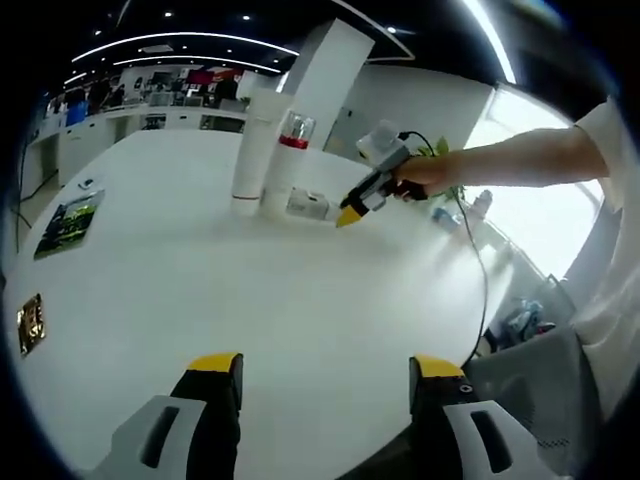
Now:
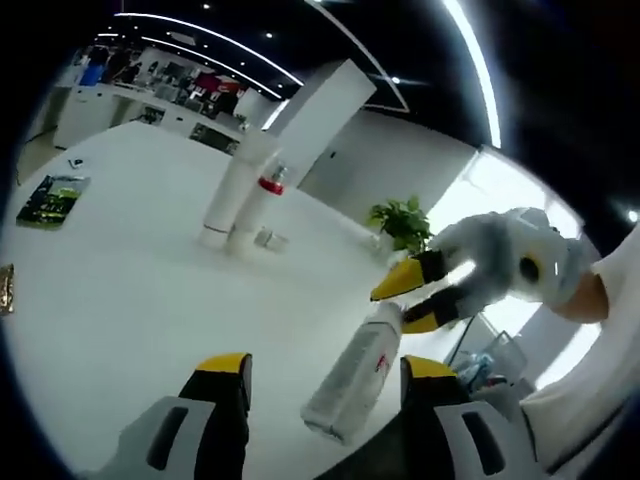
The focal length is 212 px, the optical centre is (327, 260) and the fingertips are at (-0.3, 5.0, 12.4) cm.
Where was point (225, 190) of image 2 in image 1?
[246, 157]
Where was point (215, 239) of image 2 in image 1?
[247, 207]
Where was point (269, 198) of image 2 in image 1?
[294, 155]
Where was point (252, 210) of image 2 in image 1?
[279, 169]
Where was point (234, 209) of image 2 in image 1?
[260, 173]
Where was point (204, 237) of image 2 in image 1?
[235, 208]
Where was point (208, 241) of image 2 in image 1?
[240, 211]
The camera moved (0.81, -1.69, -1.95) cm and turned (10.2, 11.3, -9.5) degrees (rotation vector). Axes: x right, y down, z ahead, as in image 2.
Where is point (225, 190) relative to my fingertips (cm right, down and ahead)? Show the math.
Match in image 1: (246, 157)
Lens distortion: too large to triangulate
Depth by eye ≈ 24.9 cm
Right of the camera ≈ -13.7 cm
Down from the camera ≈ -9.4 cm
From the fingertips = (right, down, depth) - fingertips = (-13.7, -9.4, 24.9) - (-0.3, 5.0, 12.4) = (-13.4, -14.4, 12.5) cm
Between the fingers? no
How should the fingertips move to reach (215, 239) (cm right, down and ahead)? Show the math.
Match in image 1: (247, 207)
Lens distortion: too large to triangulate
Depth by eye ≈ 28.5 cm
Right of the camera ≈ -16.9 cm
Down from the camera ≈ -3.2 cm
From the fingertips = (right, down, depth) - fingertips = (-16.9, -3.2, 28.5) - (-0.3, 5.0, 12.4) = (-16.6, -8.2, 16.1) cm
Between the fingers? no
